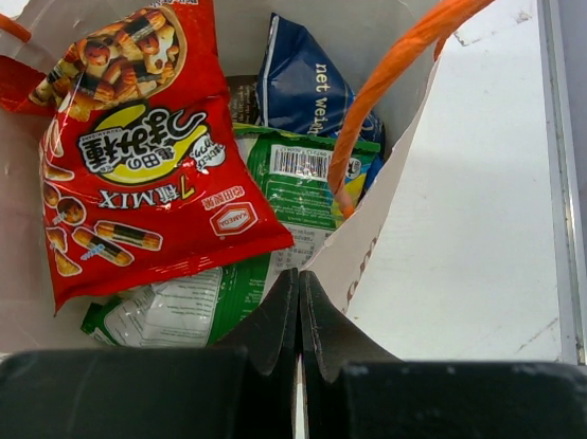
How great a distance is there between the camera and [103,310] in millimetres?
205

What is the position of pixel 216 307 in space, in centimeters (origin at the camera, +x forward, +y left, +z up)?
(20.4, 3.8, -4.3)

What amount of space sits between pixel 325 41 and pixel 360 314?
25.1cm

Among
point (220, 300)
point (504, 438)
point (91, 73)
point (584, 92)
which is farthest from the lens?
point (584, 92)

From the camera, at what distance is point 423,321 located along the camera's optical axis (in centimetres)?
39.0

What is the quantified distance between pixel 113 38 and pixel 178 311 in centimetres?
12.1

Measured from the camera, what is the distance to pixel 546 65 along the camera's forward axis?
44.0cm

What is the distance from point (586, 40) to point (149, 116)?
1.567ft

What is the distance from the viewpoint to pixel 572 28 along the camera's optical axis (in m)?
0.453

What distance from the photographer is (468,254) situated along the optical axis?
1.316 ft

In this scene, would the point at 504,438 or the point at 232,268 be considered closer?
the point at 504,438

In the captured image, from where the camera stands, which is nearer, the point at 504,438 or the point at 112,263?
the point at 504,438

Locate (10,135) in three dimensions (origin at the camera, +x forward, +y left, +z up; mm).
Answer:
(175, 118, 35)

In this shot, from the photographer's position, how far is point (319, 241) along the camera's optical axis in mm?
214

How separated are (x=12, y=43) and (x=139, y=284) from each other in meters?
0.108

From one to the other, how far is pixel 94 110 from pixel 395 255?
0.305m

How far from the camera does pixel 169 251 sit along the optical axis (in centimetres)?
18.0

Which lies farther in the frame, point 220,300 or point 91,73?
point 220,300

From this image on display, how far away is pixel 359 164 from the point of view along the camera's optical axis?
22.5 centimetres

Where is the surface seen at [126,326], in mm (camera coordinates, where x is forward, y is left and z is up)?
(202, 81, -52)

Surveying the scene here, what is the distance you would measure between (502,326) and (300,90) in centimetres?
30.5

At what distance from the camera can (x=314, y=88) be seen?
237 millimetres

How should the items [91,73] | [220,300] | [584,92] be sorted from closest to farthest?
[91,73] → [220,300] → [584,92]
